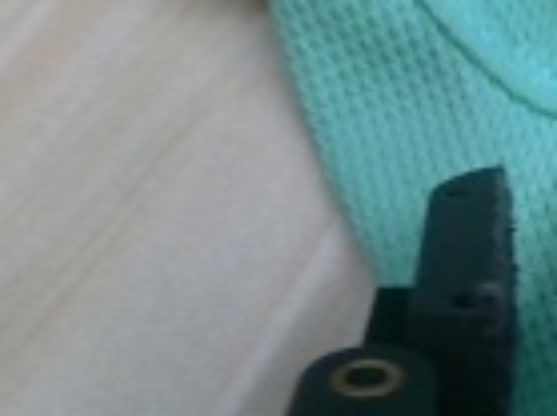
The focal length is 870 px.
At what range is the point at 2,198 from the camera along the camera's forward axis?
0.146 m

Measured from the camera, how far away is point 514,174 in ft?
0.374

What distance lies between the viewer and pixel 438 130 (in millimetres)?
118

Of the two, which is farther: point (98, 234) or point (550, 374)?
point (98, 234)

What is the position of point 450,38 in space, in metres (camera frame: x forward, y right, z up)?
(0.120, 0.024, 0.024)

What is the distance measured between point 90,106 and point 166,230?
26 mm

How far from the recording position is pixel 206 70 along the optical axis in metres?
0.148

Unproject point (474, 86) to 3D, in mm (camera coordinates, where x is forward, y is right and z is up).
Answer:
(119, 27, 17)

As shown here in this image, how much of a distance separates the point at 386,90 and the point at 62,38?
6.1 centimetres

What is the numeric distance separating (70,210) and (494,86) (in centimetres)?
6.7

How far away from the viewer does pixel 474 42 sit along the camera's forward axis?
12.1 centimetres

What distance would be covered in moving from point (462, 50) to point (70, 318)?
0.223ft

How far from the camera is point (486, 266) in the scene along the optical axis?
79 millimetres

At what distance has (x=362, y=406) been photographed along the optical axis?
0.067 meters

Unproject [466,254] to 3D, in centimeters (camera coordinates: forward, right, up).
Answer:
(8.1, 1.8, -0.4)

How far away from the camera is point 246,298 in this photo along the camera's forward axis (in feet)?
0.434

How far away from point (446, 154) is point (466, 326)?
0.154 ft

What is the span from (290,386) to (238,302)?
1.5 centimetres

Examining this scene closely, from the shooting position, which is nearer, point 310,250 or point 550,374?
point 550,374

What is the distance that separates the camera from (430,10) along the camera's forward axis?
121mm
